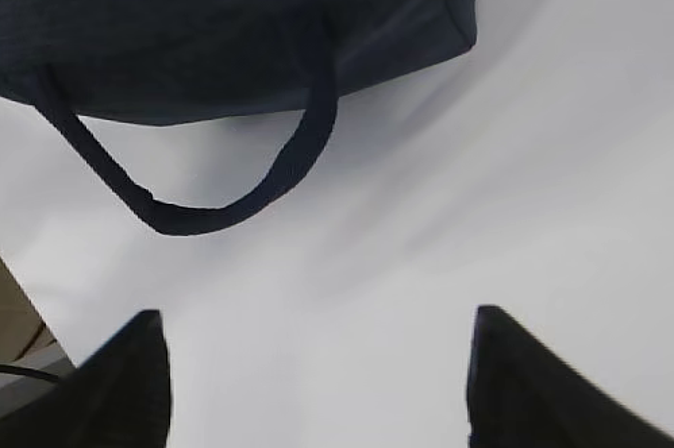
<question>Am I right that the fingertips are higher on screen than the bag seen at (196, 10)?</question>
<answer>No.</answer>
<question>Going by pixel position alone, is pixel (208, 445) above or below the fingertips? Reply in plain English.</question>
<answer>In the shot, pixel (208, 445) is below the fingertips.</answer>
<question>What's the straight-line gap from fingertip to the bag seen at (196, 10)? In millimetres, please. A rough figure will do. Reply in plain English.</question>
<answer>The gap between the jaw tips and the bag seen at (196, 10) is about 180 millimeters.</answer>
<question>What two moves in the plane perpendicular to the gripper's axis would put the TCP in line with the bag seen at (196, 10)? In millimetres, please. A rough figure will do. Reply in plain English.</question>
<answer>To center the bag seen at (196, 10) on the tool axis, the gripper moves 42 millimeters left and 39 millimeters up.</answer>
